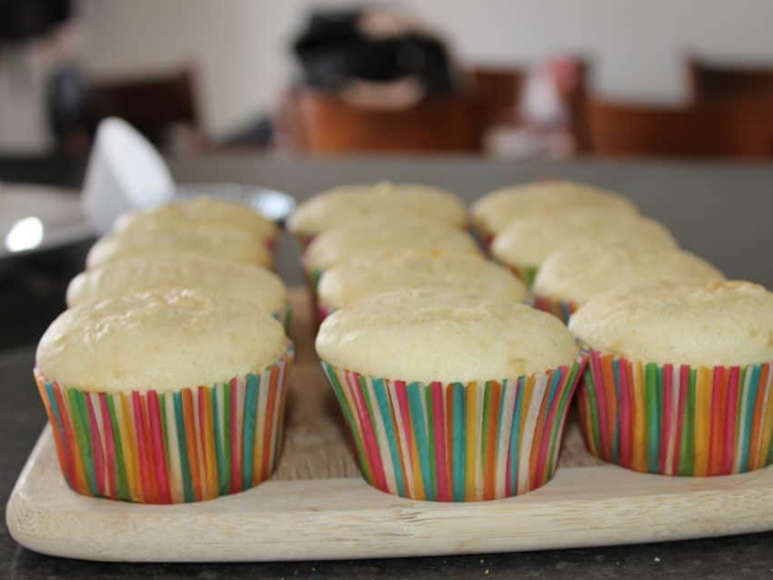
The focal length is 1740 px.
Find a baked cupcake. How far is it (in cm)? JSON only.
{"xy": [451, 392], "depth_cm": 45.4}
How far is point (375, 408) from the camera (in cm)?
46.4
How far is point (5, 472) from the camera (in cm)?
49.0
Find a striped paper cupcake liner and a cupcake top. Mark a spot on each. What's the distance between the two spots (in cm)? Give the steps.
Striped paper cupcake liner: at (456, 432), depth ≈ 46.2 cm
Cupcake top: at (443, 337), depth ≈ 45.7 cm
Offset in the image plane ≈ 2.6 cm
Depth offset = 46.2 − 45.7 = 0.5 cm
Straight-line distance = √(offset in the image plane² + depth offset²) = √(2.6² + 0.5²) = 2.6 cm
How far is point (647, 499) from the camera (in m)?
0.446
